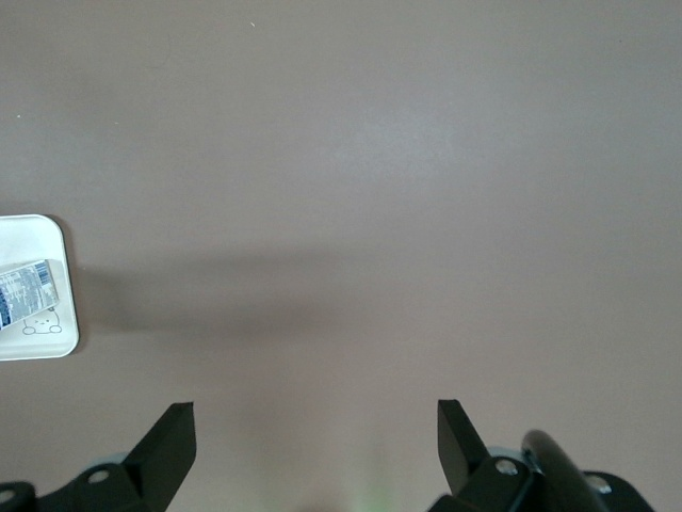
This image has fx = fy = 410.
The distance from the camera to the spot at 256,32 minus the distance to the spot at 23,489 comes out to 46.7 centimetres.
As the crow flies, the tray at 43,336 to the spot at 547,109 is 82.3 centimetres.
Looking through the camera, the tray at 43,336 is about 62.8 centimetres away.
